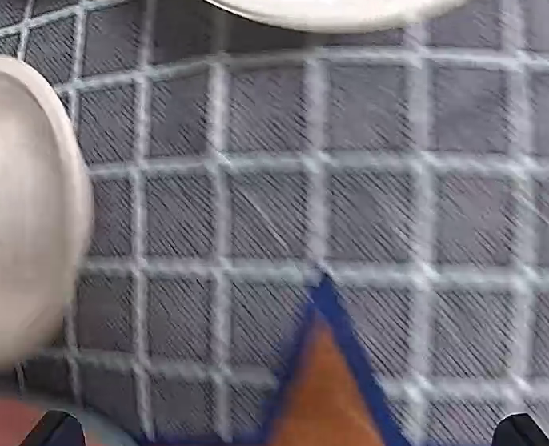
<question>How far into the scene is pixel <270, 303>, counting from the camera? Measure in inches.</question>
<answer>8.3 inches</answer>
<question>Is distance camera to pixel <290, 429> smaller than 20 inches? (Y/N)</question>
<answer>Y</answer>
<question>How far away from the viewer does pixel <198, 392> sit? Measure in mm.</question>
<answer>219 millimetres</answer>
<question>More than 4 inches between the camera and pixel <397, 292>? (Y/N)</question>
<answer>Y</answer>
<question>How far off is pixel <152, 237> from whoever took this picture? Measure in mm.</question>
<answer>227 millimetres</answer>
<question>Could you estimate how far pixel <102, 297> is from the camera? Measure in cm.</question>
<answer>23.5 centimetres</answer>
